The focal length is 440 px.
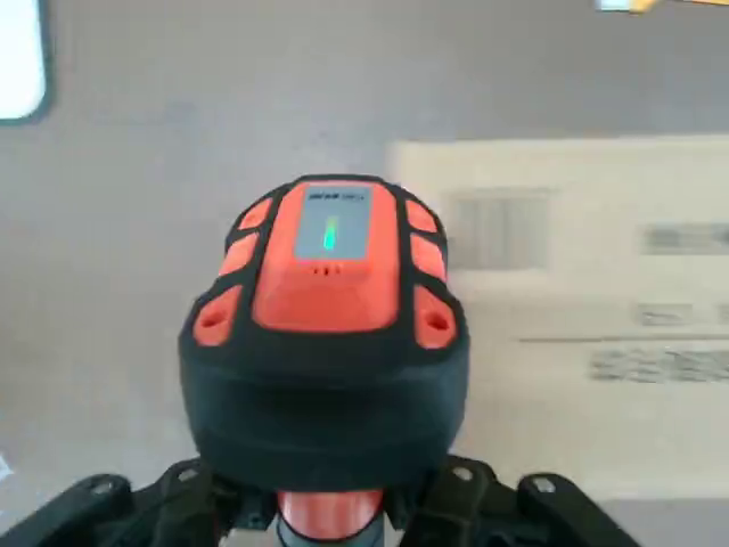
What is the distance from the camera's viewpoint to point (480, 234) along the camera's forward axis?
232mm

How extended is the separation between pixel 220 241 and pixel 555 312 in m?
0.358

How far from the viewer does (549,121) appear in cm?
44.6

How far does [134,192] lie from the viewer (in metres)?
0.473

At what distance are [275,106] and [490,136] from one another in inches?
8.84

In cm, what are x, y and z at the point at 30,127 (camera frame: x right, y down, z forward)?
(-36.3, -16.2, 46.9)

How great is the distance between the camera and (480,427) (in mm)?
244

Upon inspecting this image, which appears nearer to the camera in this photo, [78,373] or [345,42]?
[345,42]

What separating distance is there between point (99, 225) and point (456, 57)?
1.373ft

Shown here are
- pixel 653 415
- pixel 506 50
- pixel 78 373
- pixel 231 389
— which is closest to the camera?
pixel 231 389

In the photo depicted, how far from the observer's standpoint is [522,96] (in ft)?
1.459

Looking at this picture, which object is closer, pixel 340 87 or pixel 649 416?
pixel 649 416

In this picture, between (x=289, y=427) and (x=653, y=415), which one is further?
(x=653, y=415)

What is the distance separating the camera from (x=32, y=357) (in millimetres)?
501

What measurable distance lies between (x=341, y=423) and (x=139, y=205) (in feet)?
1.565

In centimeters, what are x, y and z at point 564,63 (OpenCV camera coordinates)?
(19.7, -21.6, 43.9)

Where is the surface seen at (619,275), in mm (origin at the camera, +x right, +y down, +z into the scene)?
(132, -2, 230)

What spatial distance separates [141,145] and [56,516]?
18.26 inches

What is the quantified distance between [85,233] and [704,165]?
0.546 m

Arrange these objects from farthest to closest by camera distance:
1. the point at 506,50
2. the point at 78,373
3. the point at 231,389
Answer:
1. the point at 78,373
2. the point at 506,50
3. the point at 231,389

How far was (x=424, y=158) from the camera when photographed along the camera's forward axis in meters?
0.229

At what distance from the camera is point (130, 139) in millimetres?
466

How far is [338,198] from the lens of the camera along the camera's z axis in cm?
12.1
